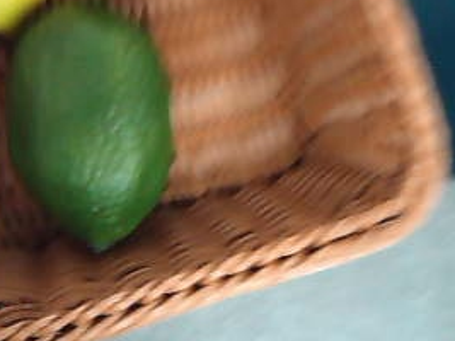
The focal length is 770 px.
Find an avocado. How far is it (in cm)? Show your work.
Position in the image: (91, 121)
Edges: (79, 2), (101, 252)
Span in pixels = √((101 − 79)² + (252 − 2)²) = 251 px
True span ≈ 8.5 cm
Distance = focal length × true span ÷ span in pixels = 770 × 8.5 ÷ 251 = 26.1 cm
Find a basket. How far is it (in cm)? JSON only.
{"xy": [370, 121], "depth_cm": 28.1}
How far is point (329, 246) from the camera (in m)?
0.258
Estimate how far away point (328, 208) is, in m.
0.274
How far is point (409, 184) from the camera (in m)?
0.265
